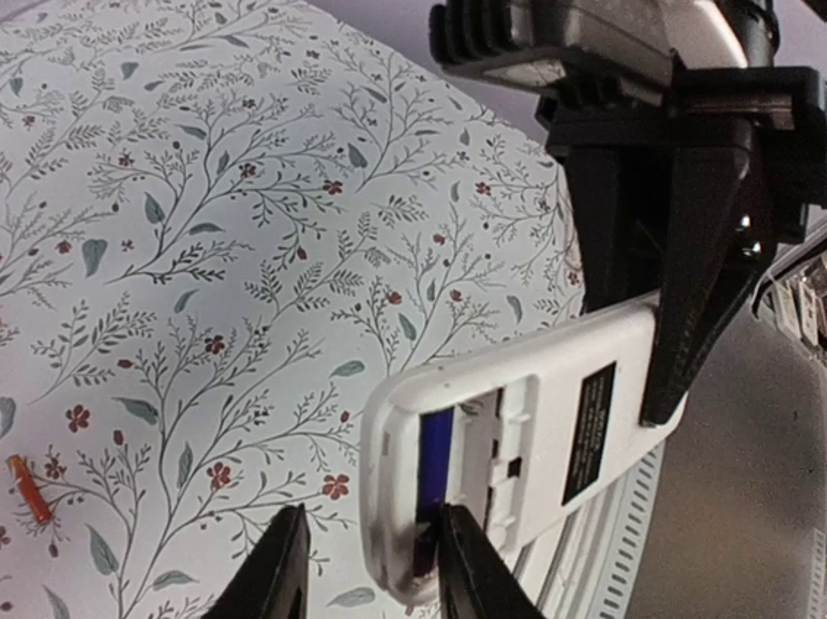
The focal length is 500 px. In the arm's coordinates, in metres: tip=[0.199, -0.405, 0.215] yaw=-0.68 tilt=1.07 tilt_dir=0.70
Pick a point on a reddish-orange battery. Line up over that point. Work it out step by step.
Reddish-orange battery: at (30, 489)
Spot straight below the gripper: (373, 530)
Gap right in the image ≈ -0.140 m
Gap up in the image ≈ 0.014 m
Image right, in the arm's axes = (cos(yaw), sin(yaw)) = (cos(-0.68), sin(-0.68)) = (0.778, -0.629)
Image up, in the arm's axes = (-sin(yaw), cos(yaw)) = (0.629, 0.778)
Move = gap right × image right + gap up × image up = -0.140 × (0.778, -0.629) + 0.014 × (0.629, 0.778) = (-0.100, 0.099) m
Target = tip + move = (0.199, -0.405) + (-0.100, 0.099) = (0.099, -0.306) m
Length of the move = √((-0.100)² + 0.099²) = 0.141 m
Lined up already (within 0.02 m)? 0.141 ≥ 0.02, so no
